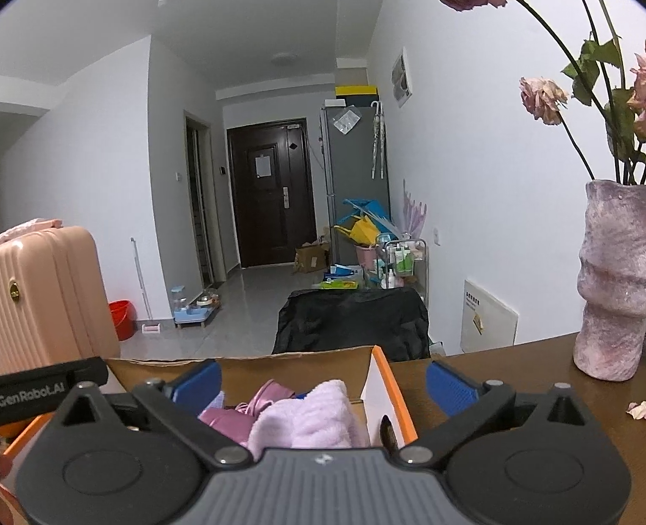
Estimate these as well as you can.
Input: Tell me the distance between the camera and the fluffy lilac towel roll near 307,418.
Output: 148 millimetres
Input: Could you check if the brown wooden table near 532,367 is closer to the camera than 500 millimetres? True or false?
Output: True
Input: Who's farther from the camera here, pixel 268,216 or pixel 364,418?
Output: Pixel 268,216
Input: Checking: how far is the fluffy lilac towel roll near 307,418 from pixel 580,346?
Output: 376 millimetres
